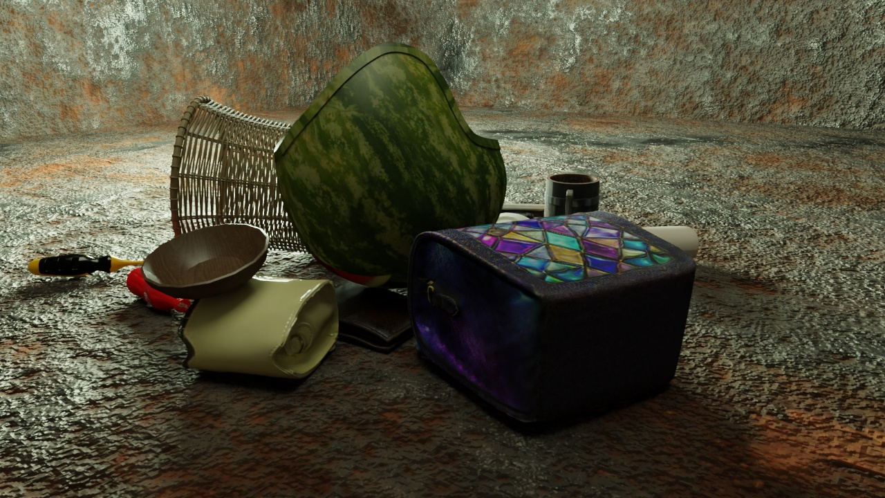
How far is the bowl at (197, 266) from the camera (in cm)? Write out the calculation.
Opposite edges: (143, 275), (268, 244)
Real size ≈ 12.2 cm
Size in pixels = √((268 - 143)² + (275 - 244)²) = 129 px
Focal length ≈ 630 px
Distance = focal length · real size / size in pixels = 630 · 12.2 / 129 = 59.6 cm
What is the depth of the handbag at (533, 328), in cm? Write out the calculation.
Opposite edges: (407, 304), (689, 304)
Real size ≈ 26.0 cm
Size in pixels = 689 - 407 = 282 px
Distance = focal length · real size / size in pixels = 630 · 26.0 / 282 = 58.1 cm
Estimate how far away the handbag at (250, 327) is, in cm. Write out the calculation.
Opposite edges: (181, 325), (338, 333)
Real size ≈ 14.9 cm
Size in pixels = √((338 - 181)² + (333 - 325)²) = 157 px
Distance = focal length · real size / size in pixels = 630 · 14.9 / 157 = 59.8 cm
